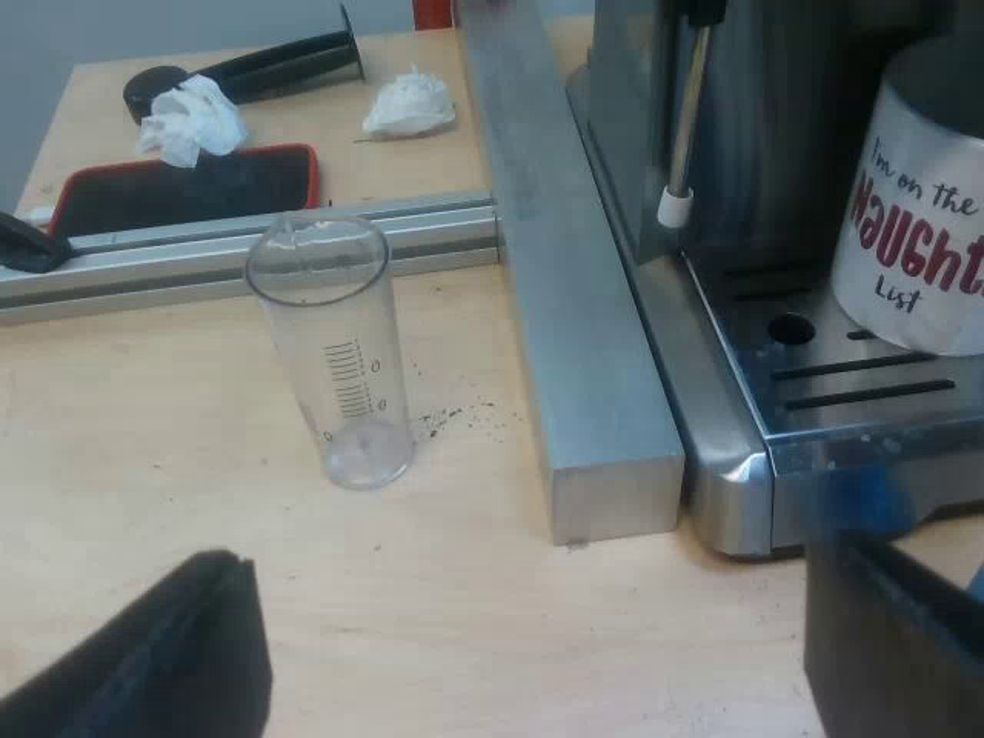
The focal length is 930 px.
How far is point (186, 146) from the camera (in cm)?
55.7
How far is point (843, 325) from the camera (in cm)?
37.3
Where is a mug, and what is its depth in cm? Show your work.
Location: (907, 277)
Edge pixels: (907, 48), (907, 346)
Apparent span = 346 − 48 = 298 px
Actual span ≈ 10.8 cm
Distance from the camera = focal length × actual span ÷ apparent span = 930 × 10.8 ÷ 298 = 33.7 cm
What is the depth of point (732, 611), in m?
0.351
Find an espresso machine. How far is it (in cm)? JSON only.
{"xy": [732, 108], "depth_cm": 36.5}
